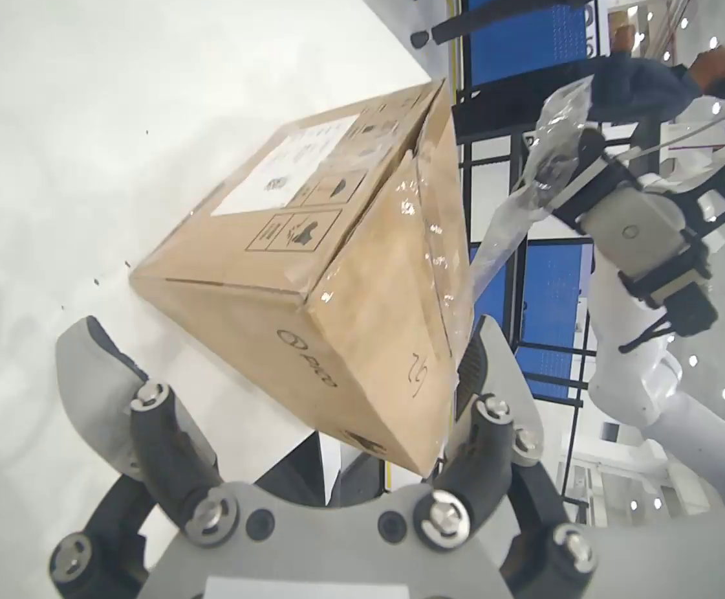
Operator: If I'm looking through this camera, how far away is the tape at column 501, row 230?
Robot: It's 243 millimetres away.
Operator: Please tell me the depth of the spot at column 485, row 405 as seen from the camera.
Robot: I'd estimate 85 millimetres.
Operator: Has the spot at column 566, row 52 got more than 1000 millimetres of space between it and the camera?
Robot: Yes.
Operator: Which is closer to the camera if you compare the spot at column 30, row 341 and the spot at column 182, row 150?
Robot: Should be the spot at column 30, row 341.
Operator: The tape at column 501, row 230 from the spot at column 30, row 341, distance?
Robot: Roughly 316 millimetres in a straight line.
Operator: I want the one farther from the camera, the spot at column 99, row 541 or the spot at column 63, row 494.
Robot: Looks like the spot at column 63, row 494.
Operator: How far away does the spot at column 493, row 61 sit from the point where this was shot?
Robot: It's 2825 millimetres away.
